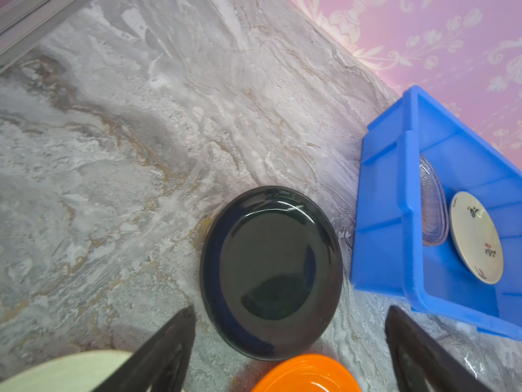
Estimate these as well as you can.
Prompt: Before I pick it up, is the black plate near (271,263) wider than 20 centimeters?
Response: No

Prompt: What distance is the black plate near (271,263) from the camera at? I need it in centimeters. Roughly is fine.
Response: 23 centimeters

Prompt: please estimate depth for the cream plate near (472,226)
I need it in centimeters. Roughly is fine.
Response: 42 centimeters

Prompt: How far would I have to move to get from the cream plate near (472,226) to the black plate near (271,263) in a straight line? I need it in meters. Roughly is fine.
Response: 0.41 meters

